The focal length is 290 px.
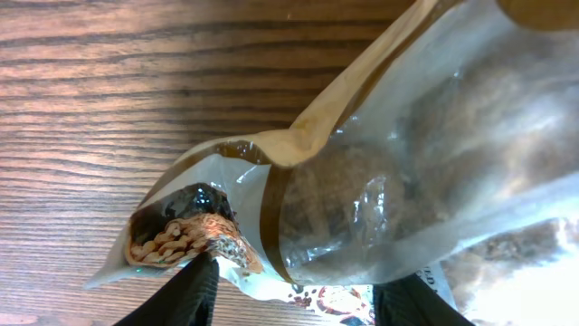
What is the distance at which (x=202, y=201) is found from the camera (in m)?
0.075

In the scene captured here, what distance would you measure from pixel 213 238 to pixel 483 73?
0.261ft

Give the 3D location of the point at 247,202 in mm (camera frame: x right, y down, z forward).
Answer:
(-11, 10, 73)

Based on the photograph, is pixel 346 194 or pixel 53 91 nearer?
pixel 346 194

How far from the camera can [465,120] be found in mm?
70

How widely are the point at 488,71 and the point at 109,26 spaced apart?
10.1 cm

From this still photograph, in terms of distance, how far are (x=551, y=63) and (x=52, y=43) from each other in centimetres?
13.5

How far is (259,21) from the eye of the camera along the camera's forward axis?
0.254 ft

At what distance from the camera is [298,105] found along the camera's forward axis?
0.088m

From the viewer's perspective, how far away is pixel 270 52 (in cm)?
8.1

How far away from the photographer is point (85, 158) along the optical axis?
110 mm

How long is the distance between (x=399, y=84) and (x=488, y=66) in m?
0.021

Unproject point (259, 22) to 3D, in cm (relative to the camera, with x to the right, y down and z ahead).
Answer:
(-0.8, -3.8, 7.8)

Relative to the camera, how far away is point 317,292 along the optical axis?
0.355 feet

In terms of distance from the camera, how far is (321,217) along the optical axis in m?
0.074

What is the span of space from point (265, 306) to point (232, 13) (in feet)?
0.413

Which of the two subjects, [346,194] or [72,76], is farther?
[72,76]

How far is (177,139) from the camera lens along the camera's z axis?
100mm

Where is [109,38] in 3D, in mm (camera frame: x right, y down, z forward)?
(-53, -37, 86)
